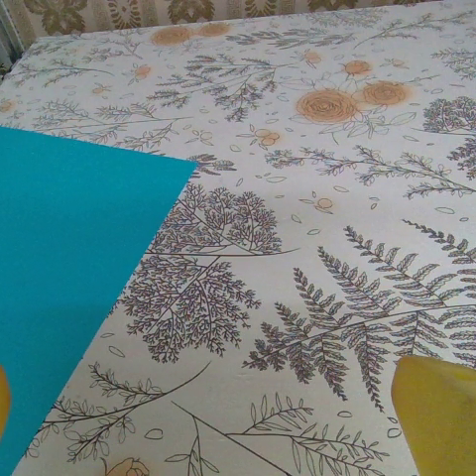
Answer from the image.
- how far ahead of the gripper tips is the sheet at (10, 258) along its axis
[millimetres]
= 117
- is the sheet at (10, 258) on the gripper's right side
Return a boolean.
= false
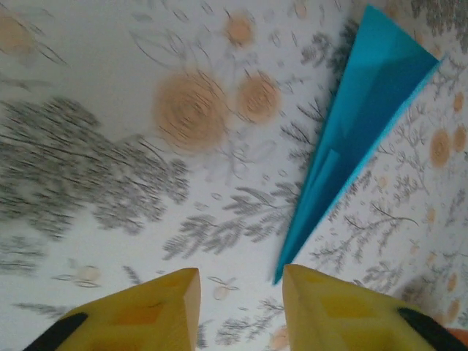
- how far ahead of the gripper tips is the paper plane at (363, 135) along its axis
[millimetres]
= 126
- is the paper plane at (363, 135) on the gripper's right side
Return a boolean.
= true
